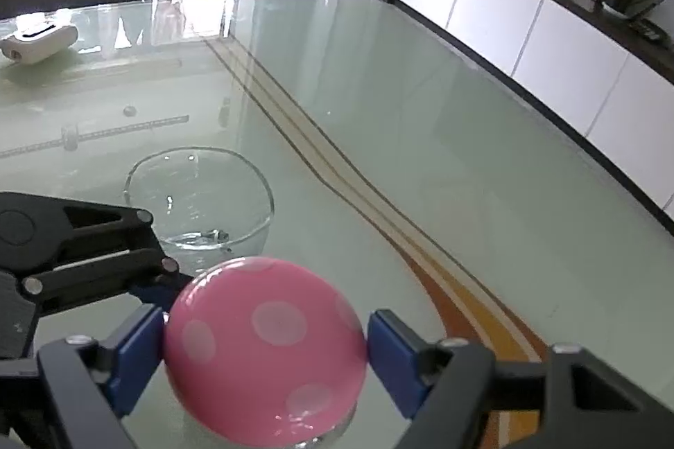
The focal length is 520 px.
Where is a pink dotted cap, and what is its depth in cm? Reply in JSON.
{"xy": [266, 369], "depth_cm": 12.4}
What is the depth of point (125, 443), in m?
0.063
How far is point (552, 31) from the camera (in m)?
1.817
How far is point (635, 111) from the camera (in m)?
1.548
